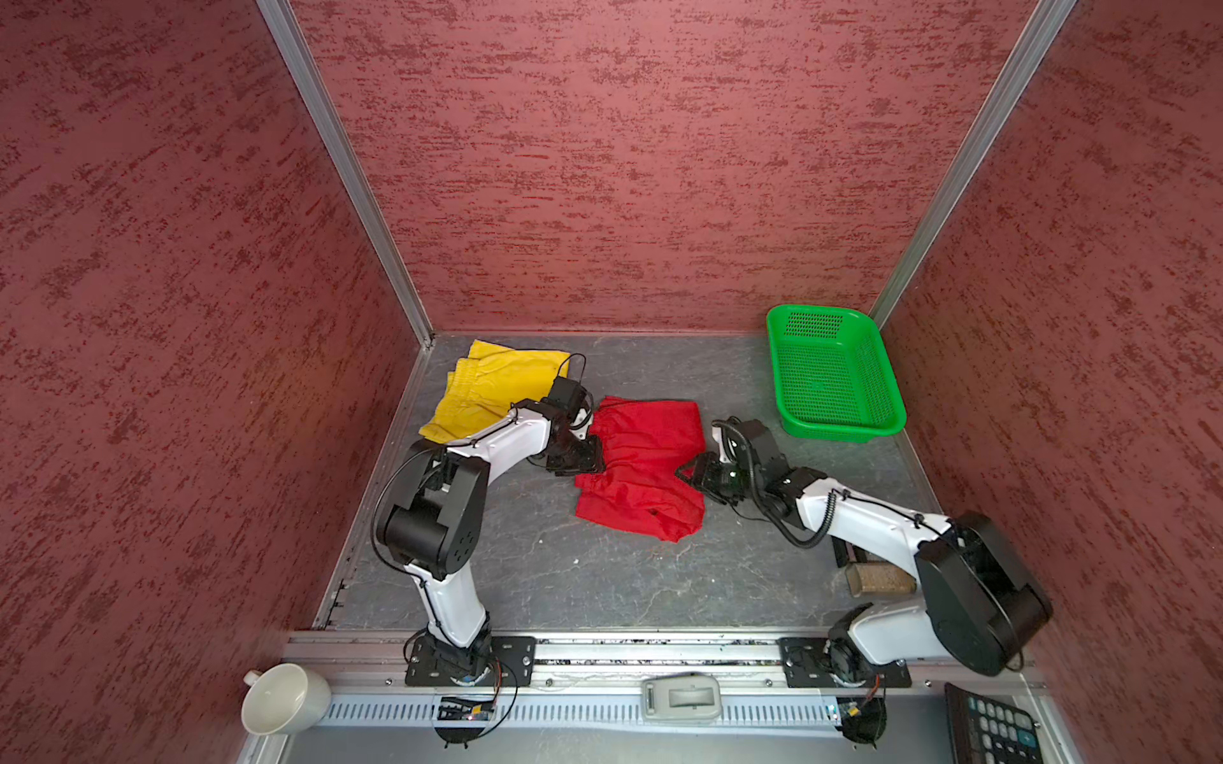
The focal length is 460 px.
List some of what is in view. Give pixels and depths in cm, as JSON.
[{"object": "black calculator", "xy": [983, 730], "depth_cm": 68.2}, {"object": "white ceramic cup", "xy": [279, 700], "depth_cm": 67.6}, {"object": "white slotted cable duct", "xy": [336, 711], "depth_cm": 71.1}, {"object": "green plastic basket", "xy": [832, 374], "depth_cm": 115.2}]
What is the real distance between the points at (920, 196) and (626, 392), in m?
0.76
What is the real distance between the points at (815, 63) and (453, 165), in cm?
68.6
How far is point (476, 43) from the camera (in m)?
0.76
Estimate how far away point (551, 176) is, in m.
0.93
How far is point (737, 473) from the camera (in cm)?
75.5
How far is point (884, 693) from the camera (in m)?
0.70
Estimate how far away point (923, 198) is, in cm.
97.9
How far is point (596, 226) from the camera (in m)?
1.02
